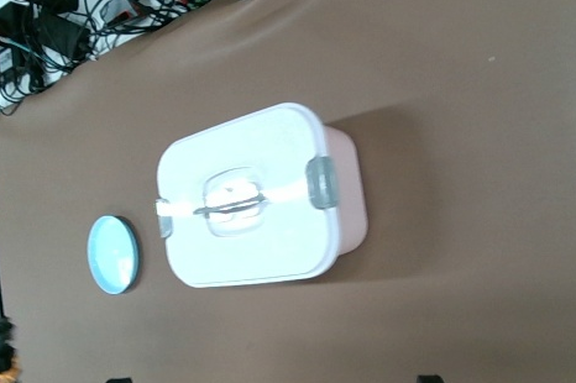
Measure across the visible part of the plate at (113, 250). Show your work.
True size ≈ 18.3 cm
Edges: (113, 216), (113, 293)
Size in the image = 293 - 216 = 77 px
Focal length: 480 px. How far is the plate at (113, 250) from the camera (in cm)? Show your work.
Depth = focal length * true size / size in the image = 480 * 18.3 / 77 = 114.1 cm
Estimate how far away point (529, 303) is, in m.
0.62
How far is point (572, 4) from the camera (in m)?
0.57
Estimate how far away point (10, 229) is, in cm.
145.2
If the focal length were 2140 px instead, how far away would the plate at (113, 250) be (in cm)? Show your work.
Depth = focal length * true size / size in the image = 2140 * 18.3 / 77 = 508.6 cm
